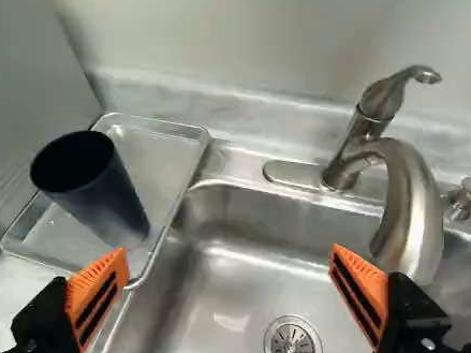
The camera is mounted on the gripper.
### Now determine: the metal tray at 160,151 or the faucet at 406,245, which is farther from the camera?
The metal tray

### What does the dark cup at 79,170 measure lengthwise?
Approx. 16.3 cm

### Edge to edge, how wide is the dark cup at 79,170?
Approx. 8.5 cm

